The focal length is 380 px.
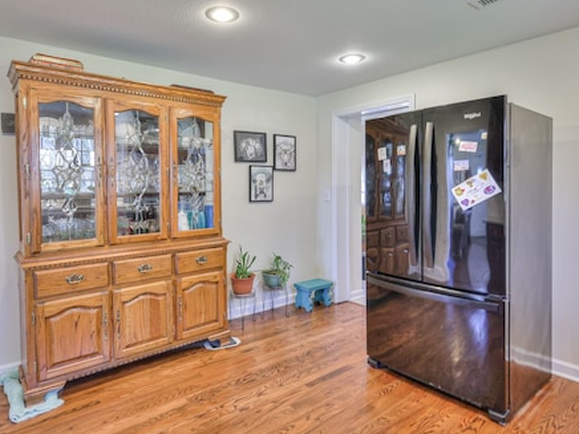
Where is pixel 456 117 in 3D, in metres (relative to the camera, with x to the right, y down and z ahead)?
(0.97, -0.58, 2.25)

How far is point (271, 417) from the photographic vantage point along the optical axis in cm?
222

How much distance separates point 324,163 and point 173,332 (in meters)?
2.43

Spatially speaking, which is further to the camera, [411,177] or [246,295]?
[246,295]

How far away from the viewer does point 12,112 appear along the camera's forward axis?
97.7 inches

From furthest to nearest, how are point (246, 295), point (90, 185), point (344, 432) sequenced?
point (246, 295) > point (90, 185) > point (344, 432)

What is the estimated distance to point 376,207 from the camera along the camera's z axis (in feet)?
8.90

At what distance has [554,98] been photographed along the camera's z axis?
104 inches

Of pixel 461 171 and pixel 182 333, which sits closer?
pixel 461 171

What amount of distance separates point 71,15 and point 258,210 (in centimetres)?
233

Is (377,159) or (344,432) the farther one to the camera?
(377,159)

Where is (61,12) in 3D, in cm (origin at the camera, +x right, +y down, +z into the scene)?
(-132, -119, 211)

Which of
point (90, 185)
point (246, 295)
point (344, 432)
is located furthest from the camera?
point (246, 295)

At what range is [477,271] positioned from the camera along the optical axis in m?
2.24

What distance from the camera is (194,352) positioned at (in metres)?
3.06

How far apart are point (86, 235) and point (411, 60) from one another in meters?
2.81

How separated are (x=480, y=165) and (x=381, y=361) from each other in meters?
1.51

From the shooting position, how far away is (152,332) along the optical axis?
2745 mm

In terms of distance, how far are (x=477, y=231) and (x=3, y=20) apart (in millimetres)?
3063

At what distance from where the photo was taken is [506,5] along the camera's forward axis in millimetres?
2194

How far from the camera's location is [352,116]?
4121 mm

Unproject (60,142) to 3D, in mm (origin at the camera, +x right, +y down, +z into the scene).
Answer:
(-1496, -487, 2408)

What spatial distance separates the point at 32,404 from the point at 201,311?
1.19 meters
